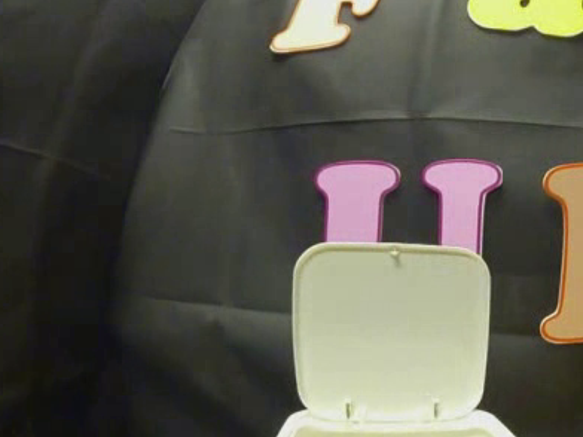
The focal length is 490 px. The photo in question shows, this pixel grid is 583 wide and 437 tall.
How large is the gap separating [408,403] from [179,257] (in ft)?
1.947

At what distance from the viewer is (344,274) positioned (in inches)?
16.65

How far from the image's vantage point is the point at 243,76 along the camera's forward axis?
0.936 meters

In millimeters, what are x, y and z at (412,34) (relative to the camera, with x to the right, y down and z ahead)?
(185, -378, 777)

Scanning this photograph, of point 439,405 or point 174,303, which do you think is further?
point 174,303

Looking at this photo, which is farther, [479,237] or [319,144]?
[319,144]

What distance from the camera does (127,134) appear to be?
0.937 m

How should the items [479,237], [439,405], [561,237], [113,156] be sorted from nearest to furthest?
[439,405] < [561,237] < [479,237] < [113,156]

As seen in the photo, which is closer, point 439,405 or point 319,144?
point 439,405

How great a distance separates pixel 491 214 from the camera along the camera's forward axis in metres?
0.641

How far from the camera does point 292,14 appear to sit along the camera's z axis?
0.926 meters

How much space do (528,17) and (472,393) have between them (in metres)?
0.703

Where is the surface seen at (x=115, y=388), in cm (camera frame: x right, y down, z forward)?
(-41.1, 36.8, 89.9)

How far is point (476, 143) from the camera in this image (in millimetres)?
667

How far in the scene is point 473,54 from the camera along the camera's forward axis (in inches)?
28.05

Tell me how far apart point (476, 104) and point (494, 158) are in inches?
4.34

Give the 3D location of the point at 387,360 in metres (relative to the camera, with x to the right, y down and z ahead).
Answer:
(0.084, 0.150, 0.414)

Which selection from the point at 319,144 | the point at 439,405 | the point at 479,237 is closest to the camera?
the point at 439,405

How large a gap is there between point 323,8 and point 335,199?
46.8cm

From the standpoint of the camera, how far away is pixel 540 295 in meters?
0.592

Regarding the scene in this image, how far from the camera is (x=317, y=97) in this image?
32.80 inches

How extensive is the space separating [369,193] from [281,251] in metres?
0.192

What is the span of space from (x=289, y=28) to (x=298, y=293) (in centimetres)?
70.8
